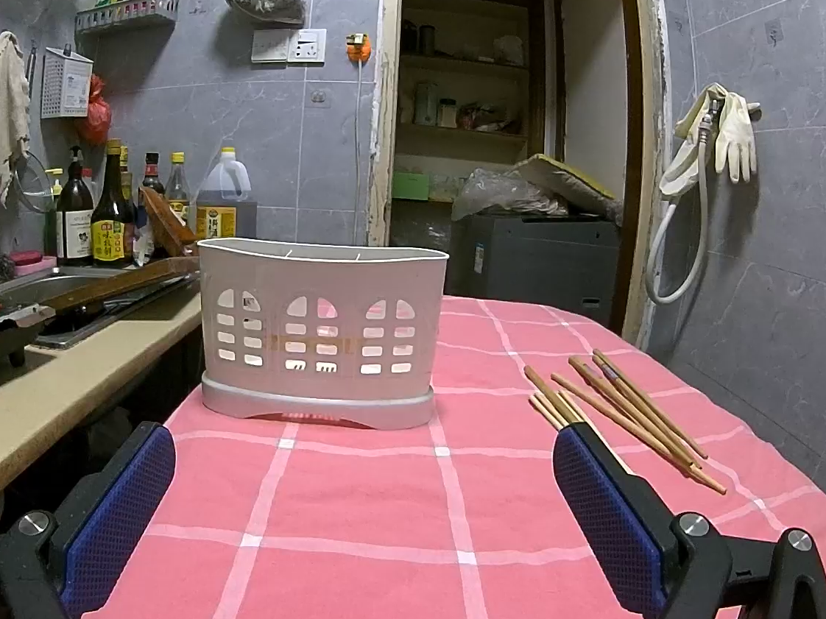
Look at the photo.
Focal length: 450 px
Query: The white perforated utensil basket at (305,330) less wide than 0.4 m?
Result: yes
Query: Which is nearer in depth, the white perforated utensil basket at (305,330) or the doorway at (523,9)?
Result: the white perforated utensil basket
